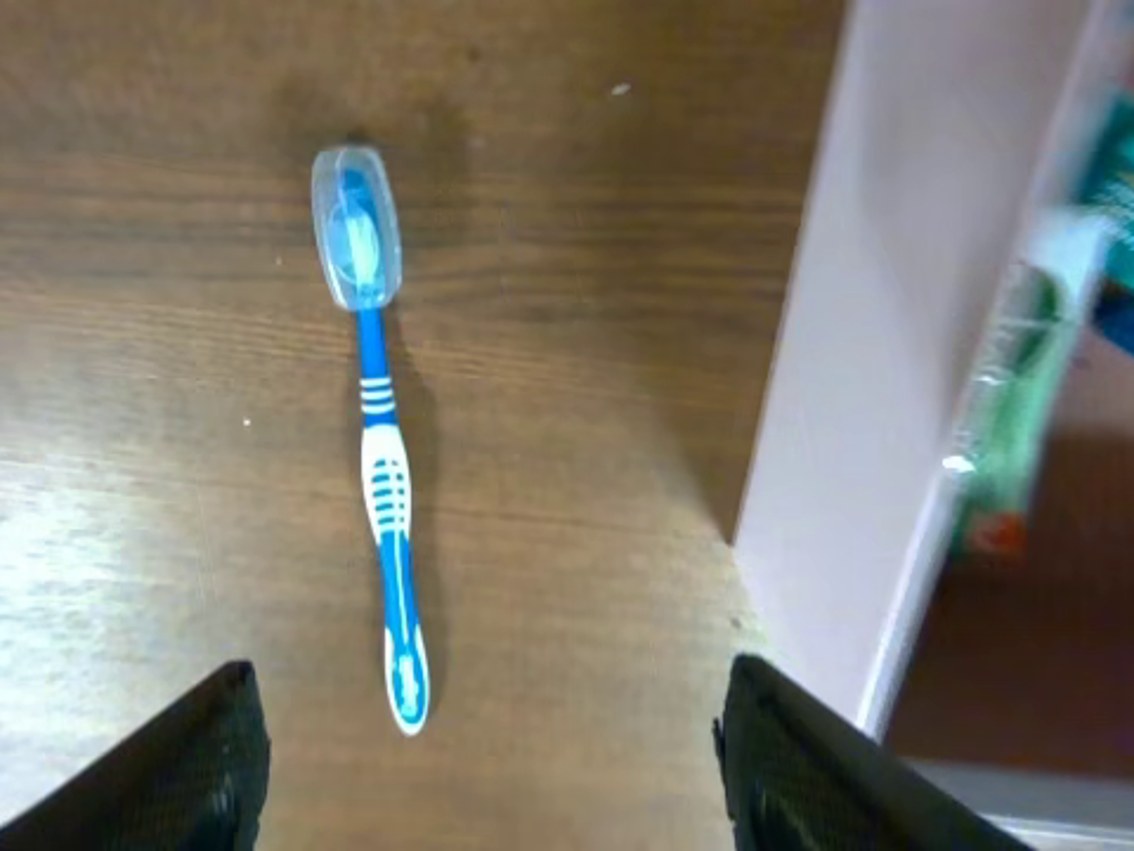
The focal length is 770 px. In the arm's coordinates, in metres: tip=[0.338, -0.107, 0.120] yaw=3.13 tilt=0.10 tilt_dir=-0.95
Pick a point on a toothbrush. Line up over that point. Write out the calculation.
Toothbrush: pixel (348, 187)
Spot straight below the gripper: (525, 376)
Error right in the picture ≈ -0.042 m
Error up in the picture ≈ 0.052 m
Picture right, in the arm's axes = (cos(yaw), sin(yaw)) = (cos(3.13), sin(3.13)) = (-1.000, 0.012)
Picture up, in the arm's axes = (-sin(yaw), cos(yaw)) = (-0.012, -1.000)
Move = error right · picture right + error up · picture up = -0.042 · (-1.000, 0.012) + 0.052 · (-0.012, -1.000) = (0.041, -0.053) m
Target = tip + move = (0.338, -0.107) + (0.041, -0.053) = (0.379, -0.160) m
Distance to move = √(0.041² + (-0.053)²) = 0.067 m
Lined up to begin with (within 0.02 m)? 0.067 ≥ 0.02, so no
